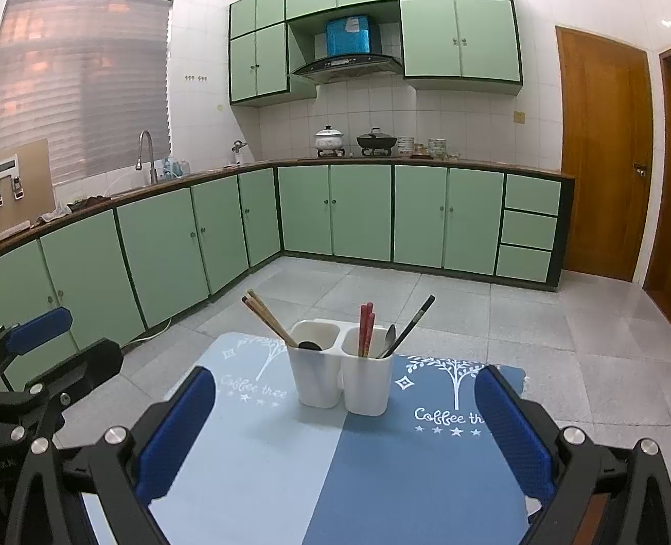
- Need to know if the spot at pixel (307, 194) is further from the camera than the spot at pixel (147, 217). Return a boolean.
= True
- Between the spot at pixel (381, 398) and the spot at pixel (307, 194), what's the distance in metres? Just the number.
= 2.08
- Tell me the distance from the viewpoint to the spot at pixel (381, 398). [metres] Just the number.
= 0.43
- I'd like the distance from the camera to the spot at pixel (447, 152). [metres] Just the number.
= 2.26
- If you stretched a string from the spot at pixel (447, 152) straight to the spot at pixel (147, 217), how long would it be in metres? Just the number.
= 2.14
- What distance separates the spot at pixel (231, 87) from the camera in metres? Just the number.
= 2.36
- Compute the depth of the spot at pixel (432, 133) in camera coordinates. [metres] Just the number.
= 2.25
